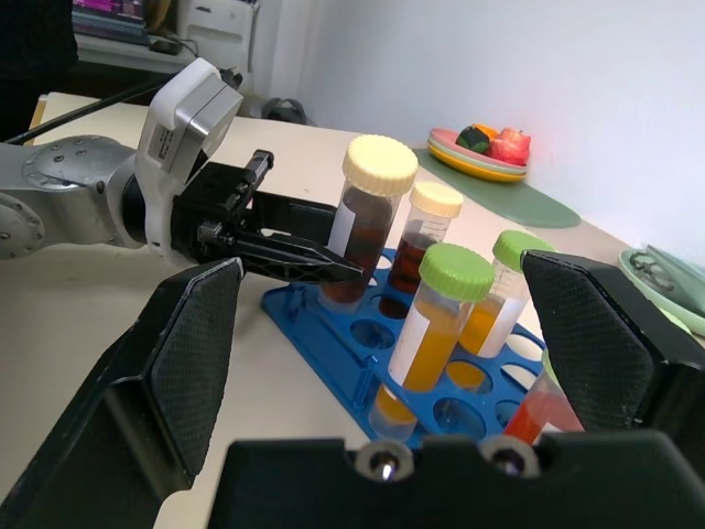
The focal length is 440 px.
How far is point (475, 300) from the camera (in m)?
0.196
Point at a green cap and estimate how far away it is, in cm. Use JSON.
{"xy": [454, 270], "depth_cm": 19.8}
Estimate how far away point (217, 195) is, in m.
0.233
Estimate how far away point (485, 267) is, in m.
0.206
